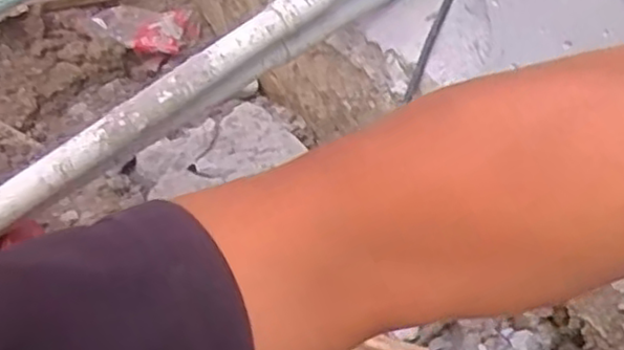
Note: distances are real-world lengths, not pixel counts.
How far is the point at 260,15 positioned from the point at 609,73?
0.497 metres

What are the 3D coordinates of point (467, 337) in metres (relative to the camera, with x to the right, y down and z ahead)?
(0.164, 0.172, 0.769)

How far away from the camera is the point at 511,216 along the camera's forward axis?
236 millimetres

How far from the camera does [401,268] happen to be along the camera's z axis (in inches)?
9.85

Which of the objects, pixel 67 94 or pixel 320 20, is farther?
pixel 67 94

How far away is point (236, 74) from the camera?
0.696 metres

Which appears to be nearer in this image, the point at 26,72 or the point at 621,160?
the point at 621,160

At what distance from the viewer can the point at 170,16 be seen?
1170 millimetres

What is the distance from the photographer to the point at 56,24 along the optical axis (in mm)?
1212

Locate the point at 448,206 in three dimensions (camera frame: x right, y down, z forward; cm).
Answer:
(4.5, 1.1, 23.9)

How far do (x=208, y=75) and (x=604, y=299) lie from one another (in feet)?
1.334

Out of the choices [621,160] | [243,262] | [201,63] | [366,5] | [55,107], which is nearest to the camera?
[621,160]

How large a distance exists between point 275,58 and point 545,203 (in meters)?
0.518

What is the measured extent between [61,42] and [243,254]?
102.0cm

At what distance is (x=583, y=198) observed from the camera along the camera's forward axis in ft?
0.744

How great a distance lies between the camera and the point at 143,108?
0.641 m

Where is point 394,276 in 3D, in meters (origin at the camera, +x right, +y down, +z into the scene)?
(0.029, 0.035, 0.251)

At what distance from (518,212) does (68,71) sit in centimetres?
97.3

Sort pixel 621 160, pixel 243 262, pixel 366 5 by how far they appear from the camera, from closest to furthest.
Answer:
pixel 621 160, pixel 243 262, pixel 366 5

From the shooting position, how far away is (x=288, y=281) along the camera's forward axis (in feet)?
0.811

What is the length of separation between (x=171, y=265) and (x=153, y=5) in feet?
3.604

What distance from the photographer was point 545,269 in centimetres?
24.4

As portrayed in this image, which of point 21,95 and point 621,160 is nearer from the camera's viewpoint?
point 621,160
